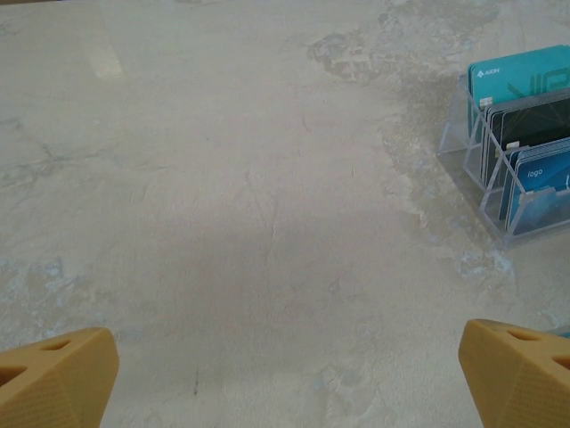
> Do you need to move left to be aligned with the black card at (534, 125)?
no
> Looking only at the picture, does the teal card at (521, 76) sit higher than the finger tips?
yes
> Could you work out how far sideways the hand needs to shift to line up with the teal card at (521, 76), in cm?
right by 17.8cm
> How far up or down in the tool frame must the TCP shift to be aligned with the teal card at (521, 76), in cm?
up by 5.0cm
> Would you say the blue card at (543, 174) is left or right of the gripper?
right
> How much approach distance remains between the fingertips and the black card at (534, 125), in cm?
18.1cm
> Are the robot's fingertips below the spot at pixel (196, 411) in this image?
no
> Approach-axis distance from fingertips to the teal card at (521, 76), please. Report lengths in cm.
20.9cm
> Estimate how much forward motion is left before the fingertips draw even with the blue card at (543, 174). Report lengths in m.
0.157m
